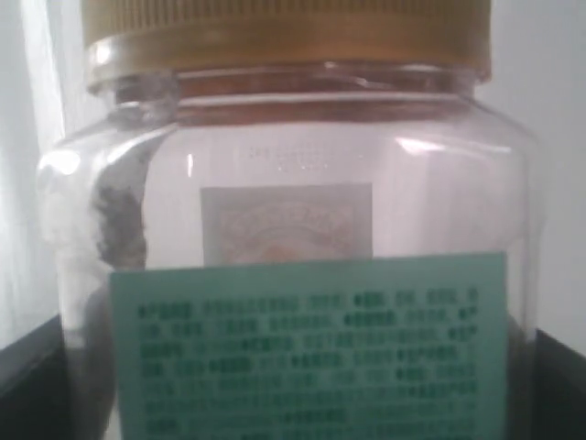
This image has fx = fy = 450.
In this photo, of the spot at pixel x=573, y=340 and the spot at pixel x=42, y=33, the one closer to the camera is the spot at pixel x=573, y=340.
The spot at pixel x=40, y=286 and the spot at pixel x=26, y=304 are 6.2 centimetres apart.
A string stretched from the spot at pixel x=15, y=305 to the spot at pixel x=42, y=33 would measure 55.0 centimetres.
